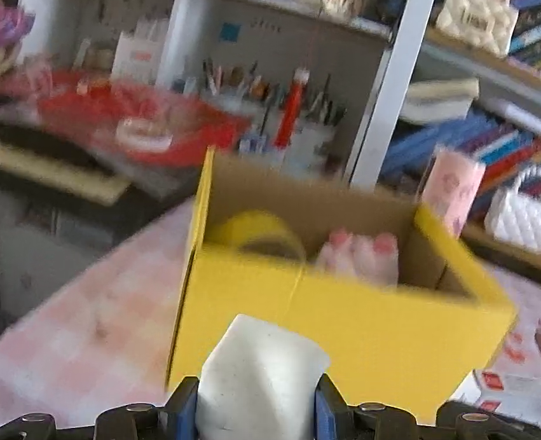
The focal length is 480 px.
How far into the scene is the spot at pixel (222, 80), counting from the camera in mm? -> 1025
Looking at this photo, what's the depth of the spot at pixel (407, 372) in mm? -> 328
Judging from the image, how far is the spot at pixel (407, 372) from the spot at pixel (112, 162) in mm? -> 428
